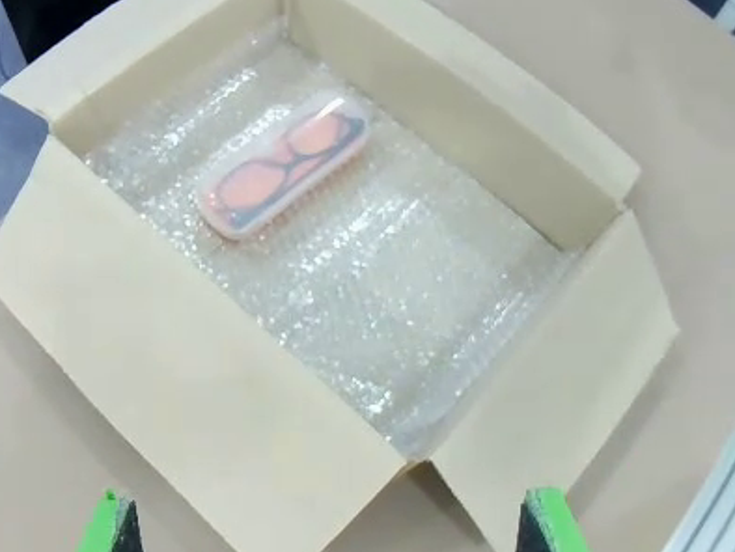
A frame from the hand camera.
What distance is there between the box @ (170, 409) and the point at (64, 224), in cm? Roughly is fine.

15 centimeters.

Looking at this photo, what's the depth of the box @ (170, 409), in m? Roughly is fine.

0.42 meters.

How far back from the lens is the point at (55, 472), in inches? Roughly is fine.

17 inches.

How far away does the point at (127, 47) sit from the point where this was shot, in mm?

515 millimeters.

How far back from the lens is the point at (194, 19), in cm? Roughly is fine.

53 centimeters.

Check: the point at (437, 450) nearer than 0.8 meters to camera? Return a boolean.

True

